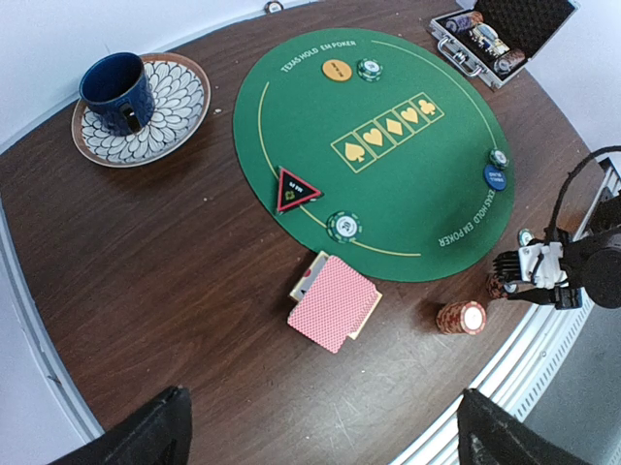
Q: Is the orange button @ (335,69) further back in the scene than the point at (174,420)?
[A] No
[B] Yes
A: B
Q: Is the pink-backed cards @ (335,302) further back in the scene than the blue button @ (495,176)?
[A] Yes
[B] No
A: B
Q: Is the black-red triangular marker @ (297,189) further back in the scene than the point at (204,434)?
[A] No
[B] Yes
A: B
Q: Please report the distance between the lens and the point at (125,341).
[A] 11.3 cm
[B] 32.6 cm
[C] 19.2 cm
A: B
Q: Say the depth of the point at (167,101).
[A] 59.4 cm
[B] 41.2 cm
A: B
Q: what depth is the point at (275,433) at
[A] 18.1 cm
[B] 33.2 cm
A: B
